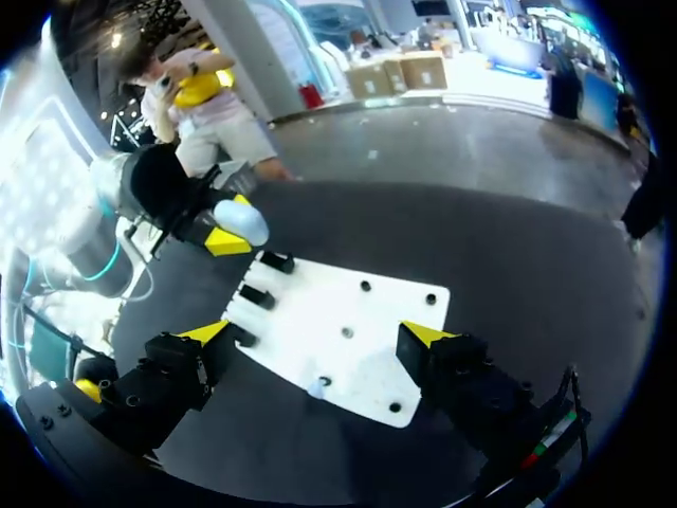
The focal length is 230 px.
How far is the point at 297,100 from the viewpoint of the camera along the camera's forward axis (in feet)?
9.076

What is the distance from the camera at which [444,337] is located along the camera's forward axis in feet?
0.255

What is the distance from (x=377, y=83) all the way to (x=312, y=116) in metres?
1.090

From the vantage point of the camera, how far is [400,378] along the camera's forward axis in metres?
0.187

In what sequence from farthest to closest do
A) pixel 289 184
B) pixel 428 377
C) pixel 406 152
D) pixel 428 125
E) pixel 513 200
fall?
1. pixel 428 125
2. pixel 406 152
3. pixel 289 184
4. pixel 513 200
5. pixel 428 377

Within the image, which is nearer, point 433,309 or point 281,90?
point 433,309

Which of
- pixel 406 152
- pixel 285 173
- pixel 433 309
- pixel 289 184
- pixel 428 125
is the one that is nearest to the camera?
pixel 433 309

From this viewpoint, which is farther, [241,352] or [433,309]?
[241,352]

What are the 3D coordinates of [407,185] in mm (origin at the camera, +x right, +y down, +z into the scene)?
(138, -103, 348)

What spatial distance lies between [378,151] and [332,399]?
180.8 cm

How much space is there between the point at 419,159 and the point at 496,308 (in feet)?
5.024

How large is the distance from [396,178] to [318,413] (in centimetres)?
145.9

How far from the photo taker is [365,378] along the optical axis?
0.201 m

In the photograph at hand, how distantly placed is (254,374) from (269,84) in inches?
139.64

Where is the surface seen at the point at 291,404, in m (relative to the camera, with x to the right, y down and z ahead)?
(-0.039, 0.183, 0.211)

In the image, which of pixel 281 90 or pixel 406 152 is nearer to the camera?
pixel 406 152

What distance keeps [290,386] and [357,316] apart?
0.117 metres

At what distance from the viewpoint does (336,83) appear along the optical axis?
2.640 m

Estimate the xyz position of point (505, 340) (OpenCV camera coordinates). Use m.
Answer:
(0.189, 0.098, 0.164)

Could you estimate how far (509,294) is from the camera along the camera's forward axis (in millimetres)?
187

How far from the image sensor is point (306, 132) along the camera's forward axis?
8.279 ft

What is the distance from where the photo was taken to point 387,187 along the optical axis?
36.2 centimetres

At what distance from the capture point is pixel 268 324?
286 millimetres
